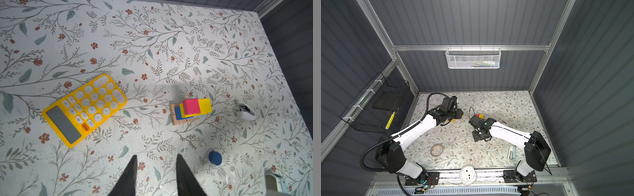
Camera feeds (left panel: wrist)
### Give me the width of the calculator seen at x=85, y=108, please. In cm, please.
approximately 8.6 centimeters

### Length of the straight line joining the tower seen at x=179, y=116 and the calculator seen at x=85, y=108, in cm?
approximately 20.7 centimeters

